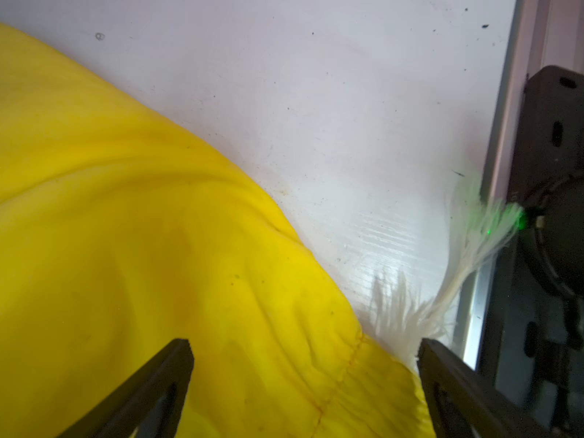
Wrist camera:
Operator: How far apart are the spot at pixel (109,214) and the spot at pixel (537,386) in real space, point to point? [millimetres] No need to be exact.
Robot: around 221 millimetres
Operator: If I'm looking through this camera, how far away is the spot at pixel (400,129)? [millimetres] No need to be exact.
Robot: around 146 millimetres
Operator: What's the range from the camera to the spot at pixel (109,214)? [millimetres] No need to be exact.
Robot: around 128 millimetres
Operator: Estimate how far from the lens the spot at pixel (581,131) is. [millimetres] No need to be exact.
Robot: around 133 millimetres
